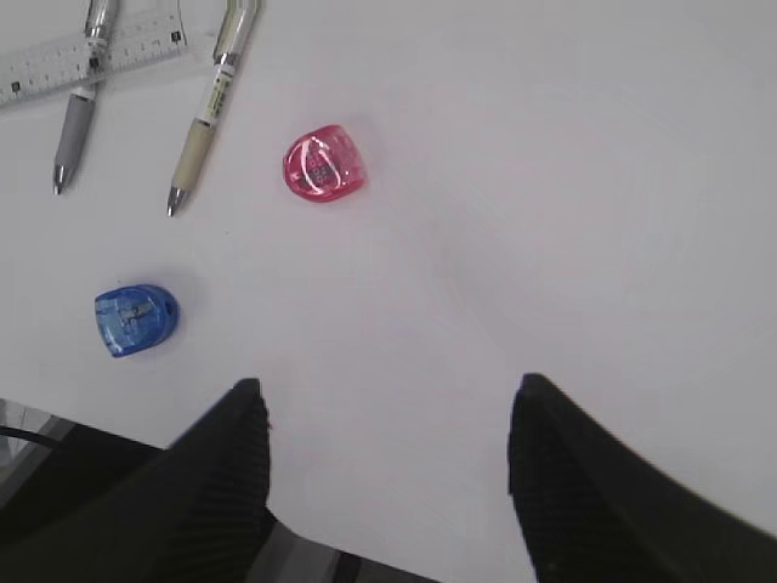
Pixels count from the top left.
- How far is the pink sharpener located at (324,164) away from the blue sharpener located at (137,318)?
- The distance is about 13.2cm.
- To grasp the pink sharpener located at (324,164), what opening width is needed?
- Probably around 4.3cm.
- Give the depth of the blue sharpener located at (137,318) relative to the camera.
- Depth: 32.6cm.
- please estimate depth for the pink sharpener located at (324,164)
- Depth: 31.8cm.
